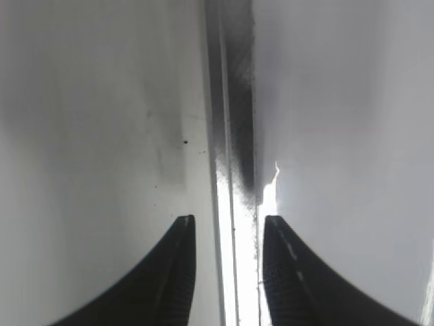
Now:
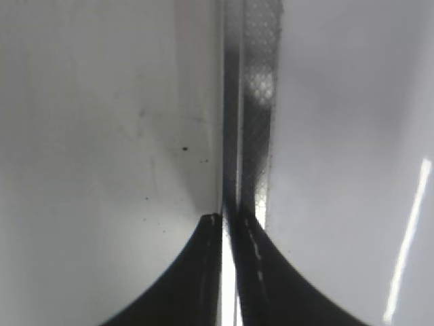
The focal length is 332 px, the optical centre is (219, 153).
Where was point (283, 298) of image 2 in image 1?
on the gripper
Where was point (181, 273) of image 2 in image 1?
on the gripper
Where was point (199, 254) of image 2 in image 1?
on the gripper
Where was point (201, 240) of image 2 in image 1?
on the gripper
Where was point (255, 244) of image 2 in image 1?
on the gripper
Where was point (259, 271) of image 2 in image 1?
on the gripper
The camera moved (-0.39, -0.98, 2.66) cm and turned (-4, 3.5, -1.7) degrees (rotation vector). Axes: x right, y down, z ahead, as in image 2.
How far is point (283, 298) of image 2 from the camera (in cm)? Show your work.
In image 1: it moves with the camera, so can't triangulate
Depth by eye ≈ 7.0 cm
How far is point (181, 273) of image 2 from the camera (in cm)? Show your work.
In image 1: it moves with the camera, so can't triangulate
Depth by eye ≈ 8.1 cm
